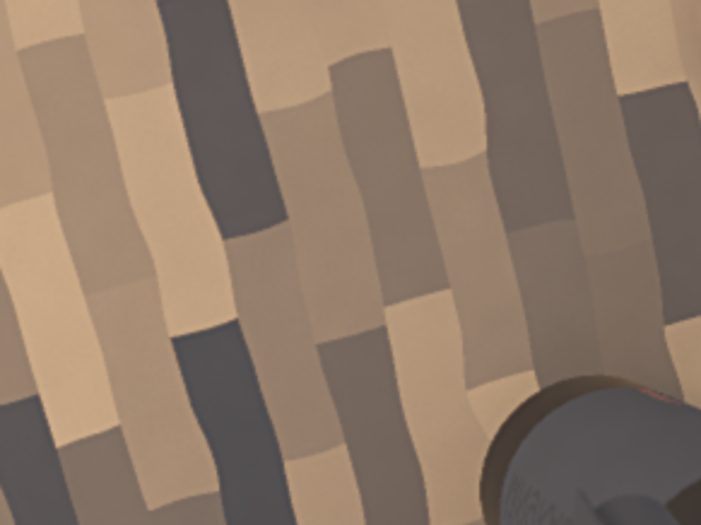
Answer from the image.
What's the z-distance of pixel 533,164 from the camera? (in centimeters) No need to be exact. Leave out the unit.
22

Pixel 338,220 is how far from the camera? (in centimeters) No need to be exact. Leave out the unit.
22

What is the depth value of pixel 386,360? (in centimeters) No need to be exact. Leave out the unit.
22

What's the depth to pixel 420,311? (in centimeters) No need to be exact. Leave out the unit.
22

